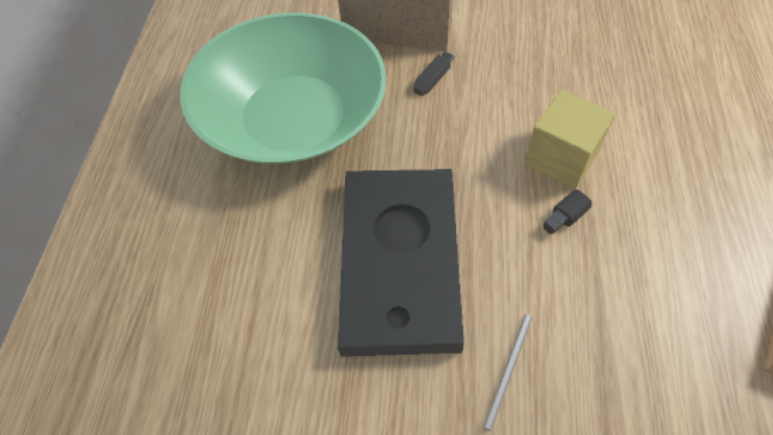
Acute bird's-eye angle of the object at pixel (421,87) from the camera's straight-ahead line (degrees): 39
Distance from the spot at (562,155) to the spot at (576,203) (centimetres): 3
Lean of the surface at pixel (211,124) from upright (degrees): 43
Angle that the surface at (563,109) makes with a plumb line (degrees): 90
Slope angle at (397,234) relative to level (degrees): 0
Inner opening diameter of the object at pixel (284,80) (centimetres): 11
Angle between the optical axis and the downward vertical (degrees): 32
